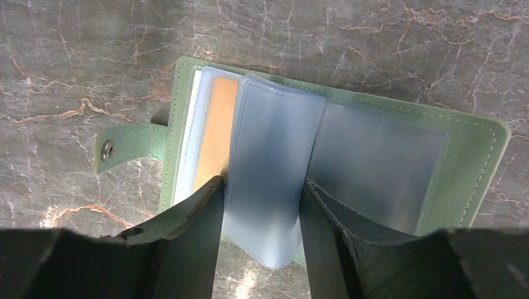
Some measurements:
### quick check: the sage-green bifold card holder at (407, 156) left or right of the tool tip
The sage-green bifold card holder at (407, 156)? right.

